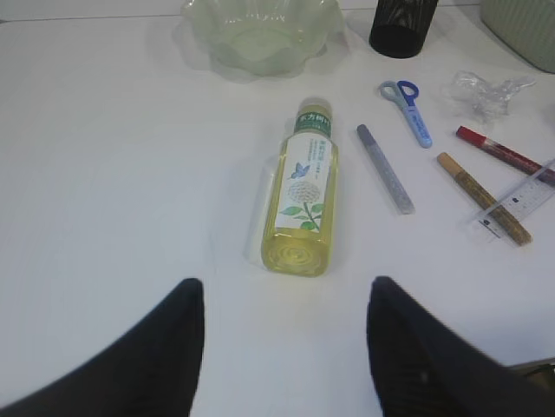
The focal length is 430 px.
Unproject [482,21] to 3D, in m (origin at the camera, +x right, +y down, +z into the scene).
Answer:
(0.331, -0.280, 0.698)

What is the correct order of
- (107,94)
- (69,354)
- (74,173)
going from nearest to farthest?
(69,354) < (74,173) < (107,94)

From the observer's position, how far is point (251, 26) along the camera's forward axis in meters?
0.644

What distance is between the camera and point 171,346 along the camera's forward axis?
0.089 m

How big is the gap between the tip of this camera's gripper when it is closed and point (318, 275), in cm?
27.7

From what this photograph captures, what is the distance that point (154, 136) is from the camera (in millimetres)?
495

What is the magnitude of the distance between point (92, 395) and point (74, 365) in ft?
1.029

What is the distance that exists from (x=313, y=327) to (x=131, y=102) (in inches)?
13.90

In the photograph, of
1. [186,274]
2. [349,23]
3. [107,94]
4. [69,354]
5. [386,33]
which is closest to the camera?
[69,354]

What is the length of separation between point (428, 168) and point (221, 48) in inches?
11.79

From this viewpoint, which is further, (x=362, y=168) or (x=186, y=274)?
(x=362, y=168)

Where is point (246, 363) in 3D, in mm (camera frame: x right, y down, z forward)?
(-25, 135, 342)

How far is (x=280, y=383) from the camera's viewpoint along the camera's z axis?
13.14 inches

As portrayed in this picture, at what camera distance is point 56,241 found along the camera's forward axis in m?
0.402

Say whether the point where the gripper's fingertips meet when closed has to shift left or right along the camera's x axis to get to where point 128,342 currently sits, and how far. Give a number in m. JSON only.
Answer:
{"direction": "left", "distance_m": 0.032}

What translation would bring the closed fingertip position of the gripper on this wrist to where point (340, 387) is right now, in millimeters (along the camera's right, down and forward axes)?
(46, 119, 213)

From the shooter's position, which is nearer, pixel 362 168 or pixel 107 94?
pixel 362 168

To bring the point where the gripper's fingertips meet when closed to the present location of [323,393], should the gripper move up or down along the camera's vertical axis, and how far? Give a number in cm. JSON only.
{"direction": "down", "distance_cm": 12.1}

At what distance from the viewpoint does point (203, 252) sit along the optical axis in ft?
1.320

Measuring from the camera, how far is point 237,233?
418mm

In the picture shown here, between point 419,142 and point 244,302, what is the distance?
11.28 inches

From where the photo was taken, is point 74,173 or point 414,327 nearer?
point 414,327

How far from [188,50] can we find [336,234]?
0.355 metres

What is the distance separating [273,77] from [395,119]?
6.76 inches

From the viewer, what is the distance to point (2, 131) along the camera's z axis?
19.18 inches

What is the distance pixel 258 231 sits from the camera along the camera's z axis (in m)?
0.420

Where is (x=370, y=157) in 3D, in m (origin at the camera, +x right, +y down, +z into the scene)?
(0.106, -0.042, 0.490)
